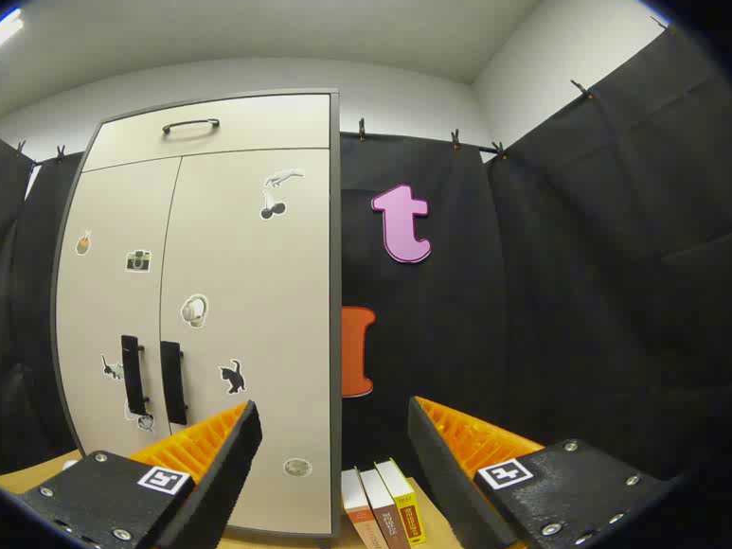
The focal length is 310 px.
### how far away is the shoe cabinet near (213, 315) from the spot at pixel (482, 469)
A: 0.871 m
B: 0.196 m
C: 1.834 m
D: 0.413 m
D: 0.413 m

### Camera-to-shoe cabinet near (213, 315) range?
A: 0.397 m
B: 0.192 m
A: 0.397 m

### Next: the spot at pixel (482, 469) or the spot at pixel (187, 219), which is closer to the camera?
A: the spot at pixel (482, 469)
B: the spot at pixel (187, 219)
A: the spot at pixel (482, 469)

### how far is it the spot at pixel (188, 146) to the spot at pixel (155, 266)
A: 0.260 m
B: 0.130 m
A: 0.260 m

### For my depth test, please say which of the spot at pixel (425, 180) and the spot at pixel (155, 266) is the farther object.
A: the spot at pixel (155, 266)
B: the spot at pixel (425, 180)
B: the spot at pixel (425, 180)

